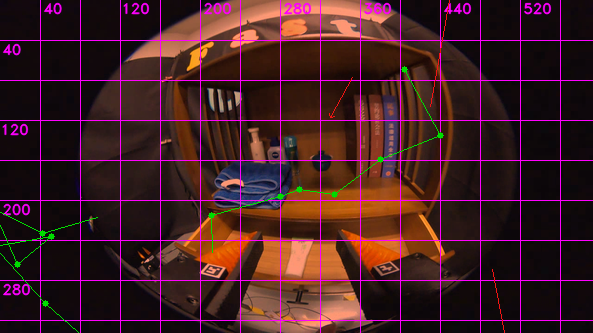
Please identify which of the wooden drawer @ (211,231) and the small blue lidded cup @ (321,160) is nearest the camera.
wooden drawer

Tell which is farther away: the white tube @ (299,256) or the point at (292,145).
point at (292,145)

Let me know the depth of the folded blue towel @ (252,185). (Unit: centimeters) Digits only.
34

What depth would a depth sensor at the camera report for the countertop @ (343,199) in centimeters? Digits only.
33

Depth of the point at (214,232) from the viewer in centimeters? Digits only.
32

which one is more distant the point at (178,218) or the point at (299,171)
point at (178,218)

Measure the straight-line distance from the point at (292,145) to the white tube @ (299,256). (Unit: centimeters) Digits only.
34

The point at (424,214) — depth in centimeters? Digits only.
23

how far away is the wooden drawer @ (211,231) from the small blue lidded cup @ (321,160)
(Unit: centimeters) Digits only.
39

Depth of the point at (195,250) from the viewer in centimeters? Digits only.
21

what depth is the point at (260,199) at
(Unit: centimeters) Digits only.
32

